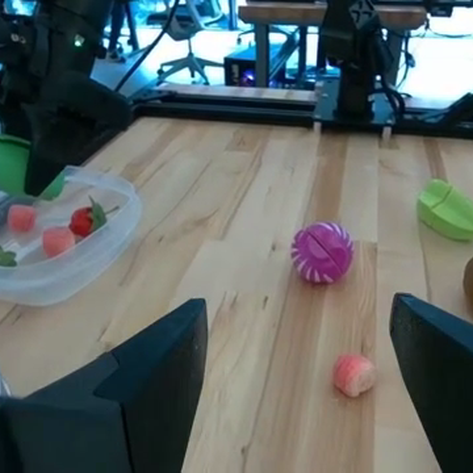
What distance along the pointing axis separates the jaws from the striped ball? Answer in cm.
24.7 cm
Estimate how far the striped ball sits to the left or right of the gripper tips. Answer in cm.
right: 4.5 cm
